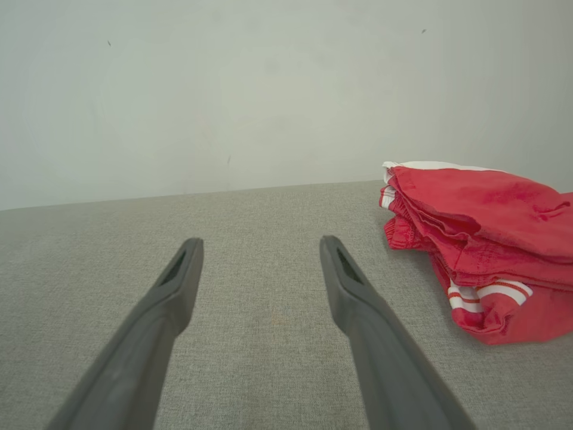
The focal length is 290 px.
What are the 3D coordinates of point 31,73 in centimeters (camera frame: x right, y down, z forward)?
(-51.5, -28.8, 56.5)

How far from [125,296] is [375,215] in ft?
0.94

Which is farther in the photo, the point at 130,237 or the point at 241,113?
the point at 241,113

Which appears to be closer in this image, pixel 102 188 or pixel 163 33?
pixel 163 33

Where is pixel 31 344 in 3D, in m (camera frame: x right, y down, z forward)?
(-0.218, 0.110, 0.223)

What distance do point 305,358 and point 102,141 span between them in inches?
25.67

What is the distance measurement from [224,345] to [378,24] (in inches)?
22.73

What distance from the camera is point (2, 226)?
0.42 m

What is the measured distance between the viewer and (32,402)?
18.5 cm

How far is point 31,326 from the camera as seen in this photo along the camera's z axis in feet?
0.78

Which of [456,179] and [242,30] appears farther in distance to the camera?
[242,30]

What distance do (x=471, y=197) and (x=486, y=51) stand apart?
45.4 cm

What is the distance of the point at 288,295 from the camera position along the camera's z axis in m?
0.25

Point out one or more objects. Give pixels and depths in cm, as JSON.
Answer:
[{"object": "garment", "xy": [504, 239], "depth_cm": 19.8}]

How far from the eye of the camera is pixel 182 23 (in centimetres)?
53.1

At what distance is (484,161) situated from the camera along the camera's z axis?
2.115 ft

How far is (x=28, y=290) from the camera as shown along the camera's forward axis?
278 millimetres

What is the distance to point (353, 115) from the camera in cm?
60.5
